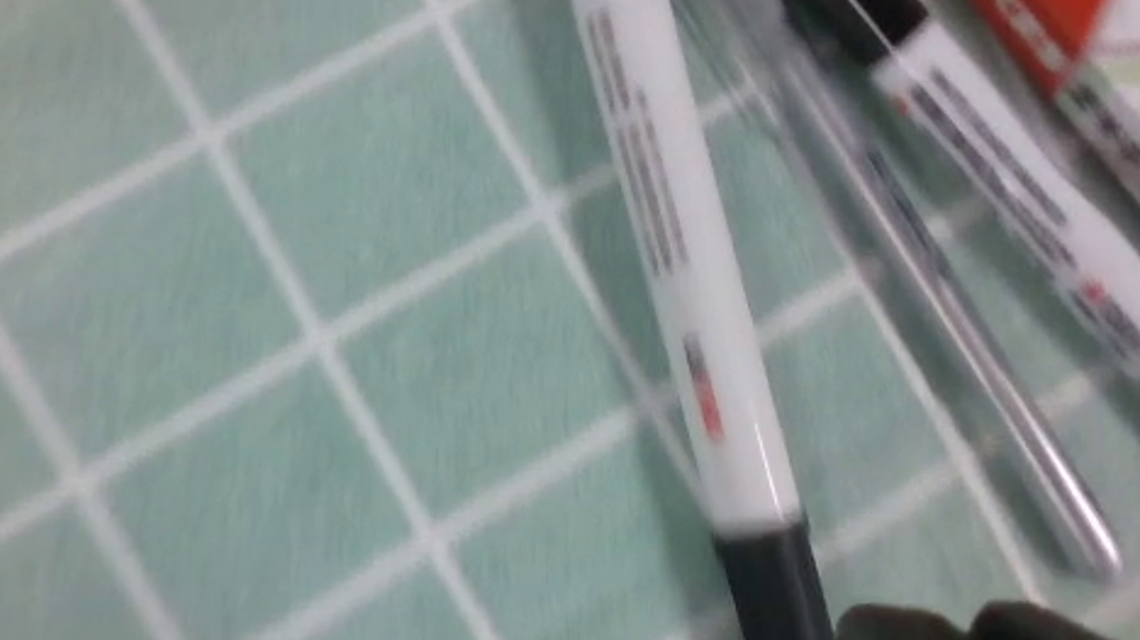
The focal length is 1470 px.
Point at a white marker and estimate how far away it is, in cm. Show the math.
Location: (622, 1)
Edge pixels: (664, 334), (749, 312)
Apparent size = √((749 - 664)² + (334 - 312)²) = 88 px
True size ≈ 1.4 cm
Depth = focal length · true size / apparent size = 1470 · 1.4 / 88 = 23.4 cm
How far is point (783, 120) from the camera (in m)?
0.250
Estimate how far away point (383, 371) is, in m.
0.231
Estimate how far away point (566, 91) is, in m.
0.242
